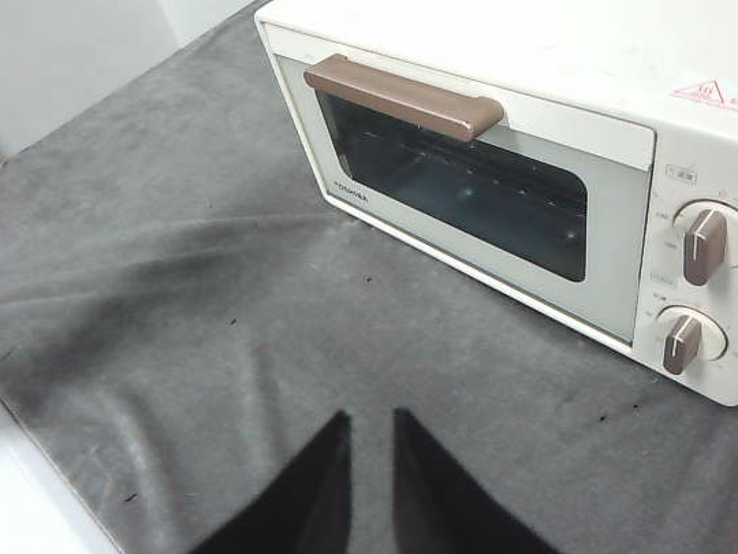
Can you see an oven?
yes
